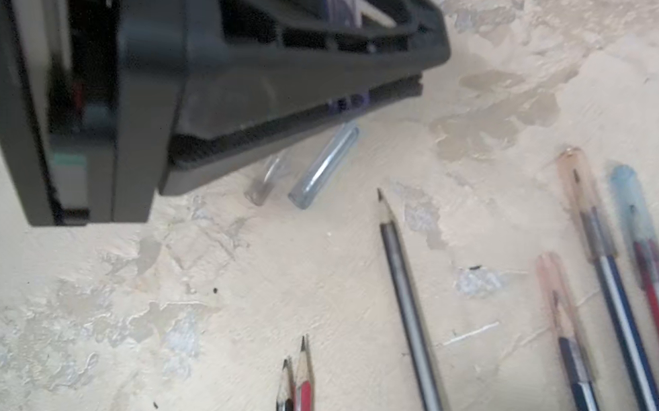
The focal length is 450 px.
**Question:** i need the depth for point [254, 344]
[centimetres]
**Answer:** 19.9 cm.

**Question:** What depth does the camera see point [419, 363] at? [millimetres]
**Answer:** 175 mm.

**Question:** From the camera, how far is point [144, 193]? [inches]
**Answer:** 4.1 in.

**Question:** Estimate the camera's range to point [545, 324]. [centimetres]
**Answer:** 17.2 cm.

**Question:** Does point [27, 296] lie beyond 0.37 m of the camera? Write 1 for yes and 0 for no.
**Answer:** 0

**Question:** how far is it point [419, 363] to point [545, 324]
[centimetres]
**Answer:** 5.1 cm.

